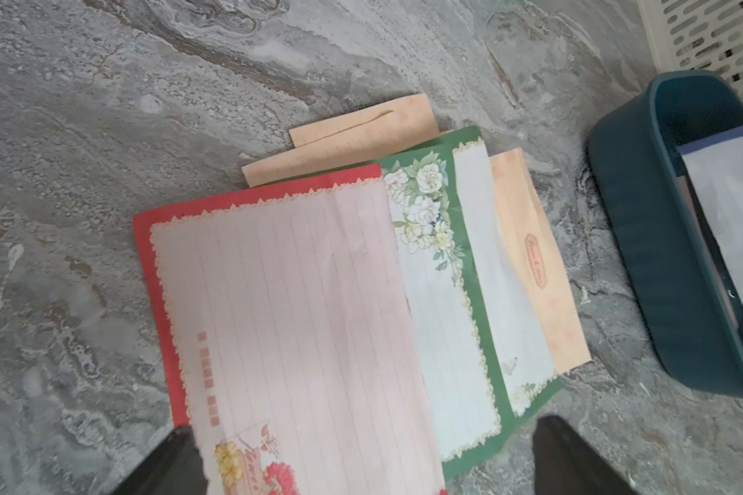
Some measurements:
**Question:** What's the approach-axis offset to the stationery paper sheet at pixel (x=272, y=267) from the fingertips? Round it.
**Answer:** 11 cm.

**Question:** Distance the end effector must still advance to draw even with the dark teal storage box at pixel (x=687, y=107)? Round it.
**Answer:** 31 cm.

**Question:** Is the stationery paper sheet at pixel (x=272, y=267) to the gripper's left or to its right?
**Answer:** Left.

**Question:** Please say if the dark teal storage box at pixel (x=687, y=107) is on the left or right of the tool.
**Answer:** Right.

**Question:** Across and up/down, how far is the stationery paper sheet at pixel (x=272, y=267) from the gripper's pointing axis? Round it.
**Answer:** 5 cm to the left, 4 cm down.

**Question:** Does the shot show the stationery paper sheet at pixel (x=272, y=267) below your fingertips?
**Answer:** No.

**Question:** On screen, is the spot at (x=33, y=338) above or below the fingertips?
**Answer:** Above.

